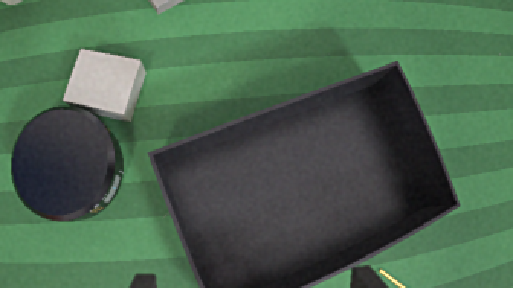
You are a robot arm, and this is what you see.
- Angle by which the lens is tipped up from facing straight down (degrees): 13
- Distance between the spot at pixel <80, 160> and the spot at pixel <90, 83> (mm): 62
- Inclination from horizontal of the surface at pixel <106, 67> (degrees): 0
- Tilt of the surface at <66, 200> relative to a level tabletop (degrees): 0
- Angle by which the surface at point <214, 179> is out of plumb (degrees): 90
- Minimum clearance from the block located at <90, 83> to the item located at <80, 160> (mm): 4
